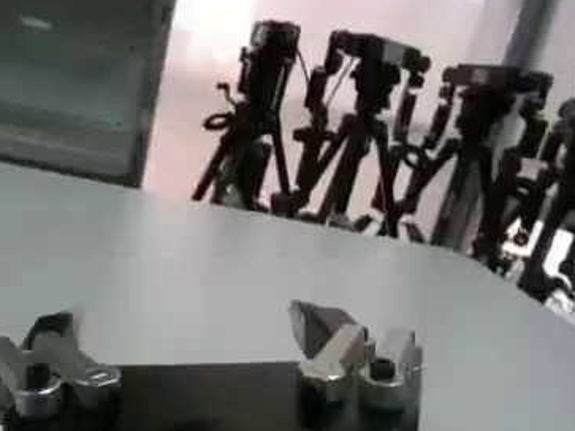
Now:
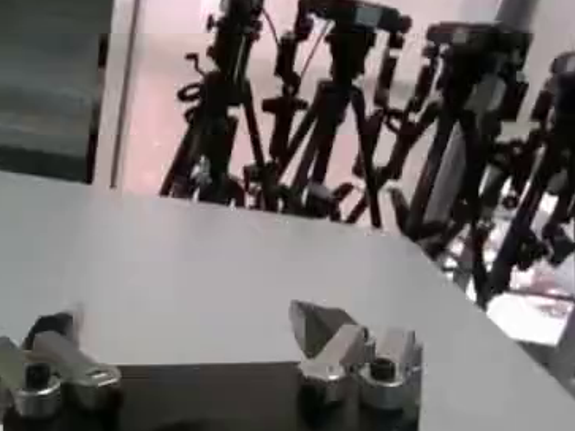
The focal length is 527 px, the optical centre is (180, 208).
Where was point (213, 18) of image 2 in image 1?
[246, 50]
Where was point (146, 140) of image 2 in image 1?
[167, 167]
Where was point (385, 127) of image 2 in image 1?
[403, 163]
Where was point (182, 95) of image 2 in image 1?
[209, 125]
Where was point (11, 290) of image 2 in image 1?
[140, 276]
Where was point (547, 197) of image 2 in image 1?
[562, 233]
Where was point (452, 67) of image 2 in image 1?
[470, 106]
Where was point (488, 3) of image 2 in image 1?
[493, 54]
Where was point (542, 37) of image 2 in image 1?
hidden
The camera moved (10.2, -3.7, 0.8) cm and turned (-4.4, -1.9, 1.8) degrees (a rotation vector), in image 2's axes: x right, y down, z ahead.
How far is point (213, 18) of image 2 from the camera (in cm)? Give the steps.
Match in image 1: (246, 50)
Lens distortion: small
Corrected for the turn = (246, 50) rotated by (4.4, 1.9, -1.8) degrees = (260, 2)
Parallax in x = 260 − 213 = 47 px
Pixels from centre = 260 − 180 = 80 px
Depth = (focal length × move right − pixels from centre × move ahead) / parallax = (527 × 10.2 − 80 × 0.8) / 47 = (5375.4 − 64) / 47 = 5311.4 / 47 = 113.0 cm
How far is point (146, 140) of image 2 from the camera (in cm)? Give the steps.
Match in image 1: (167, 167)
Lens distortion: small
Corrected for the turn = (167, 167) rotated by (4.4, 1.9, -1.8) degrees = (183, 126)
Parallax in x = 183 − 146 = 37 px
Pixels from centre = 183 − 180 = 3 px
Depth = (focal length × move right − pixels from centre × move ahead) / parallax = (527 × 10.2 − 3 × 0.8) / 37 = (5375.4 − 2.4) / 37 = 5373 / 37 = 145.2 cm
